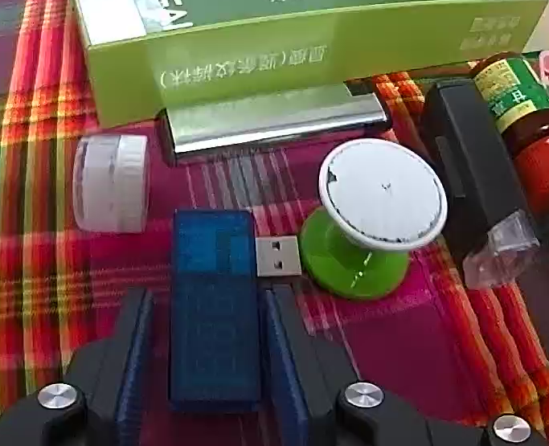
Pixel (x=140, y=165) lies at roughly 12.2 cm from the camera.
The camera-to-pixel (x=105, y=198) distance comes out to 12.1 cm.
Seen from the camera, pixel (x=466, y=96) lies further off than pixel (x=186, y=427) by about 4.0 cm.
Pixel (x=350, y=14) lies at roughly 15.4 cm from the camera.
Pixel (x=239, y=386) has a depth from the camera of 10.6 cm.
